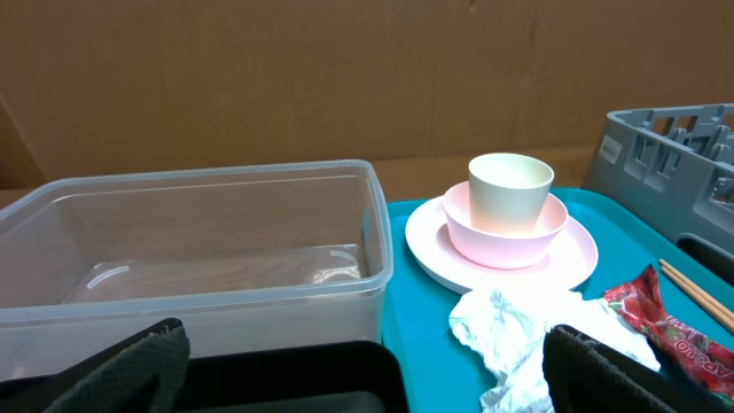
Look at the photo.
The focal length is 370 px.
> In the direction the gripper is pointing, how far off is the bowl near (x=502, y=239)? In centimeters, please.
21.4 cm
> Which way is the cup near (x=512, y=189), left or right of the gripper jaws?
right
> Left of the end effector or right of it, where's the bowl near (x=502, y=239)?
right
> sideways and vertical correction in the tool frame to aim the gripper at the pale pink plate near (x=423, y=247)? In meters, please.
right 0.056 m and down 0.128 m
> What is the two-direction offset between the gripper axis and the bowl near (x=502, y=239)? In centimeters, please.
right 12.0 cm and down 9.8 cm
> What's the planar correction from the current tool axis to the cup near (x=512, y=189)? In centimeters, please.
right 12.5 cm and down 5.6 cm
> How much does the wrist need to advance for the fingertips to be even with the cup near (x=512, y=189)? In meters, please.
0.227 m
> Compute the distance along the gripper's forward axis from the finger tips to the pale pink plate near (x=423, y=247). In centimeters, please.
24.8 cm
